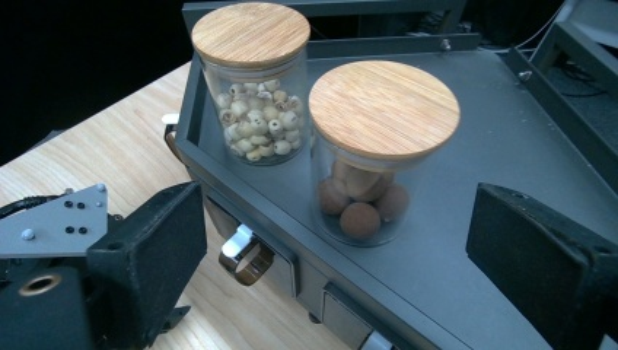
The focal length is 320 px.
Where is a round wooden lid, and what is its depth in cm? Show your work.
Position in the image: (251, 34)
Edges: (191, 35), (308, 35)
Size in the image = 308 − 191 = 117 px
True size ≈ 6.5 cm
Depth = focal length × true size / size in the image = 320 × 6.5 / 117 = 17.8 cm
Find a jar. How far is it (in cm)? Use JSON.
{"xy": [385, 108], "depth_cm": 14.0}
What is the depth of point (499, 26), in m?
1.632
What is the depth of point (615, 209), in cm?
20.7
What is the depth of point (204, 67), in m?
0.178
